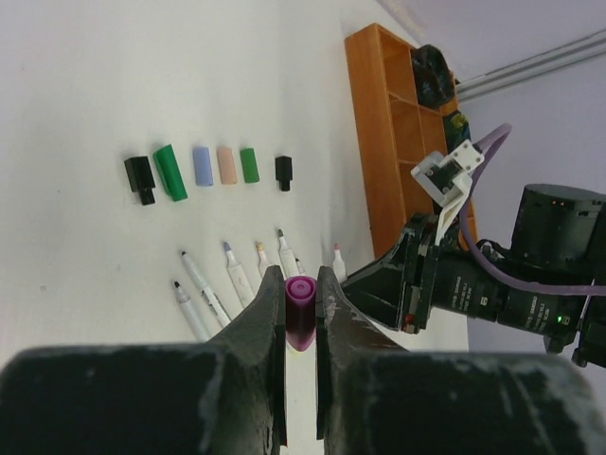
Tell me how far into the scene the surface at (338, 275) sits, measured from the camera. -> 15.8 inches, roughly.
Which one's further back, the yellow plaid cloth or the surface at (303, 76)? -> I don't see the yellow plaid cloth anywhere in the frame.
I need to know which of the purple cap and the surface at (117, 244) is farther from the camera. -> That's the surface at (117, 244).
